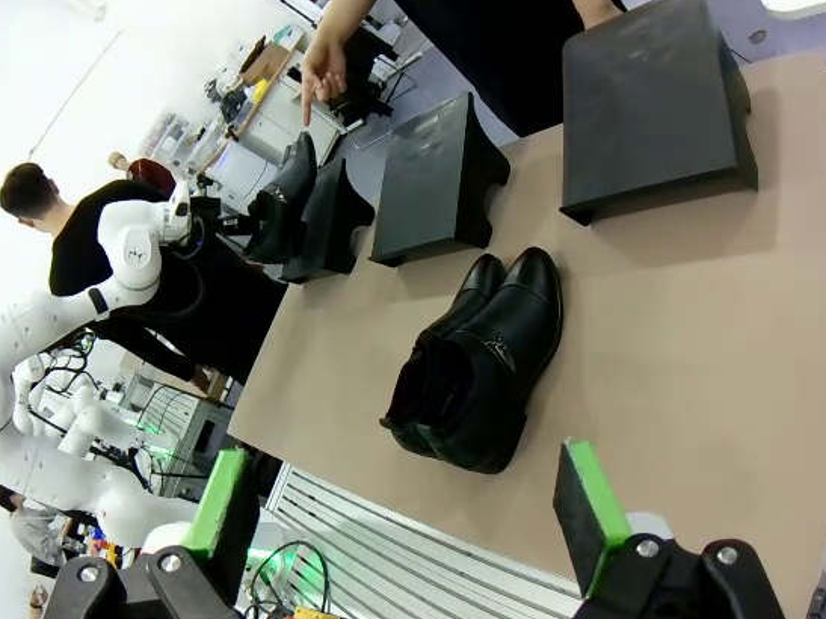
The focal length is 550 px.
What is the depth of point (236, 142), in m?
3.84
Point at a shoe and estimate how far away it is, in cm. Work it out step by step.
Pixel: (496, 355)
Edge pixels: (446, 336), (540, 374)
Size in the image = sqrt((540 - 446)^2 + (374 - 336)^2) = 101 px
Physical size ≈ 11.0 cm
Depth = focal length * physical size / size in the image = 550 * 11.0 / 101 = 59.9 cm
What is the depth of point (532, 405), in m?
0.57
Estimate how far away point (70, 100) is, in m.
4.31
